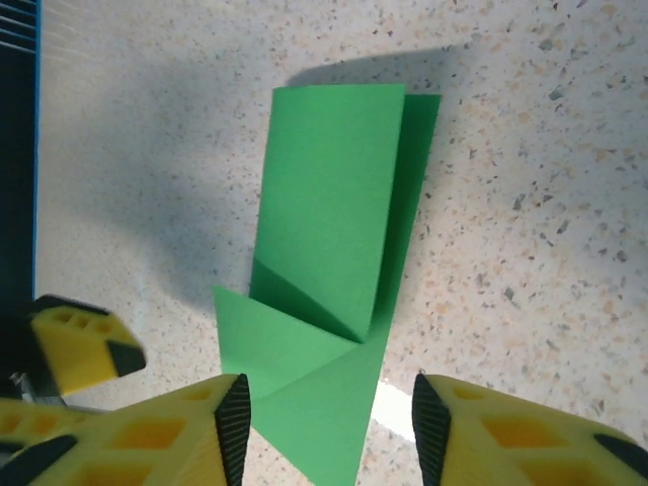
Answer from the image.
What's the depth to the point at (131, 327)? Estimated at 37.0 centimeters.
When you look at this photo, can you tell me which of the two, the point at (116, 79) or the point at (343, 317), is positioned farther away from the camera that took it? It's the point at (116, 79).
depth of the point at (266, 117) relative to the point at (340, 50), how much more My estimate is 3.9 centimeters.
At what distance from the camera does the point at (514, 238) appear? It's 13.7 centimeters away.
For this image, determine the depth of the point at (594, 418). Estimated at 12.2 centimeters.
